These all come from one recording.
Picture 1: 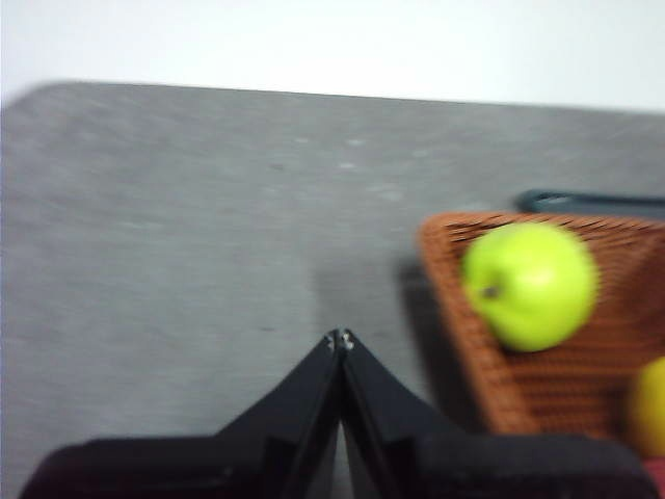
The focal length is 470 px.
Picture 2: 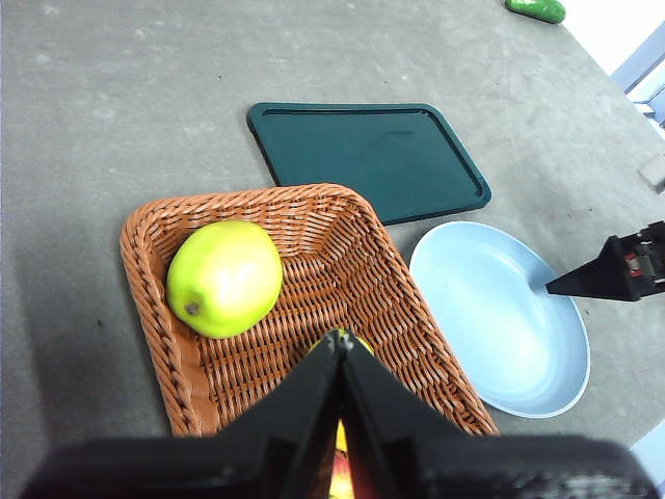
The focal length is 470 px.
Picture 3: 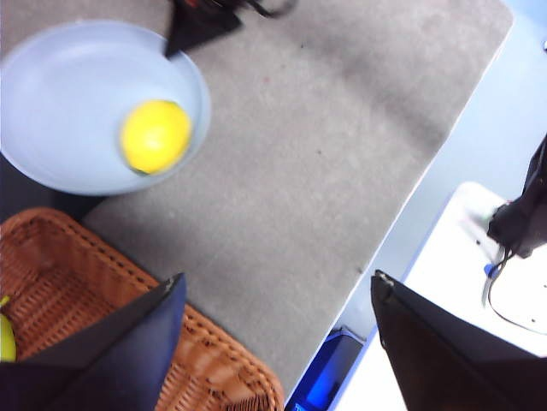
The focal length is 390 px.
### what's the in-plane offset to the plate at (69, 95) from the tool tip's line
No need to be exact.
left by 25 centimetres / up by 3 centimetres

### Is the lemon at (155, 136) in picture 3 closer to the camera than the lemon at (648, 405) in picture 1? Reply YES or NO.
NO

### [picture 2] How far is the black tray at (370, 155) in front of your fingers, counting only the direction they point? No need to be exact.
about 42 centimetres

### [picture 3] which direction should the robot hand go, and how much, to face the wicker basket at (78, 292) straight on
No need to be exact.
left by 20 centimetres / down by 14 centimetres

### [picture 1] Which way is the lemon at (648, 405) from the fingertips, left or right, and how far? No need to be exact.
right by 15 centimetres

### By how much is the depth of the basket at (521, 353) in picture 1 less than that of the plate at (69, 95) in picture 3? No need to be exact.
18 centimetres

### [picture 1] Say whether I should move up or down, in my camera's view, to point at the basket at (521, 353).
down

